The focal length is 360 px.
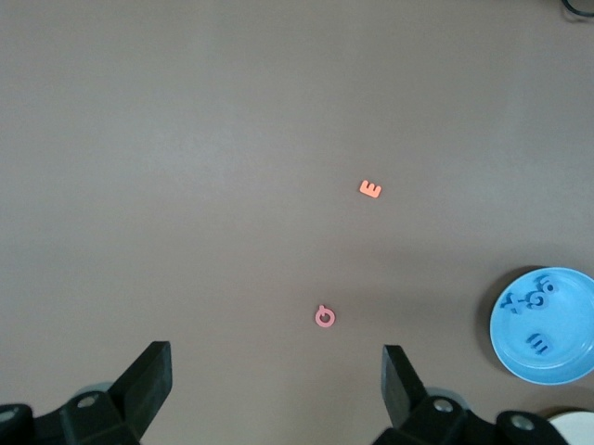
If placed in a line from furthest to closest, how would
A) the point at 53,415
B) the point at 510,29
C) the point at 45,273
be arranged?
1. the point at 45,273
2. the point at 510,29
3. the point at 53,415

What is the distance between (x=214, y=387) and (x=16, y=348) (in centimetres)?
37.1

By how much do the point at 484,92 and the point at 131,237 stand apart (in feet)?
2.108

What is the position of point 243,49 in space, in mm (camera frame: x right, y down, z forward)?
(-93, -293, 593)

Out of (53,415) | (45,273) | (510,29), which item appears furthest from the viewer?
(45,273)

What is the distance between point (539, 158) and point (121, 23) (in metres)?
0.731

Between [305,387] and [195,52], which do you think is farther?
[305,387]

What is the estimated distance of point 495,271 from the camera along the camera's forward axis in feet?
1.980

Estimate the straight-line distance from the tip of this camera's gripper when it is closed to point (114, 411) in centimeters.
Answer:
7.7

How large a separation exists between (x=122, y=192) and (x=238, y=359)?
355 mm

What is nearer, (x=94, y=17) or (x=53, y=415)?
(x=53, y=415)

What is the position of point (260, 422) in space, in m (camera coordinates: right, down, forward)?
(-0.071, 0.353, 0.643)

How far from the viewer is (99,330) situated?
25.29 inches

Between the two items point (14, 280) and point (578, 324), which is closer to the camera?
point (578, 324)

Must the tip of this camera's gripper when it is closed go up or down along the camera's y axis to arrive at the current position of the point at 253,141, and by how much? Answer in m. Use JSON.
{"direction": "up", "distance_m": 0.205}

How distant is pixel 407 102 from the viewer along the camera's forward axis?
58.8 centimetres

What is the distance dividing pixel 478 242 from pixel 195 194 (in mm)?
486

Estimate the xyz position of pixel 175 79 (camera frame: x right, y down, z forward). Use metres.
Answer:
(-0.208, -0.248, 0.601)

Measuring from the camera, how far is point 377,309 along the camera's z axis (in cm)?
61.7

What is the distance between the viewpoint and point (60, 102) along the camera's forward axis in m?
0.612

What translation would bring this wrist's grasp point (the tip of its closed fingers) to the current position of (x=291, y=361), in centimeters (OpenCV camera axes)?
(-0.4, 17.5, 46.7)

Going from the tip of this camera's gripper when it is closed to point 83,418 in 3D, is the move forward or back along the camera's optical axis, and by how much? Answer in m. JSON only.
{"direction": "back", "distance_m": 0.067}

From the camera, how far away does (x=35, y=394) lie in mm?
657

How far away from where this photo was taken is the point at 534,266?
600mm

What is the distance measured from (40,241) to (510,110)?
2.742 ft

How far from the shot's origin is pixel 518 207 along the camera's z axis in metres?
0.593

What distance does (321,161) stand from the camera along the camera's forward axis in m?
0.602
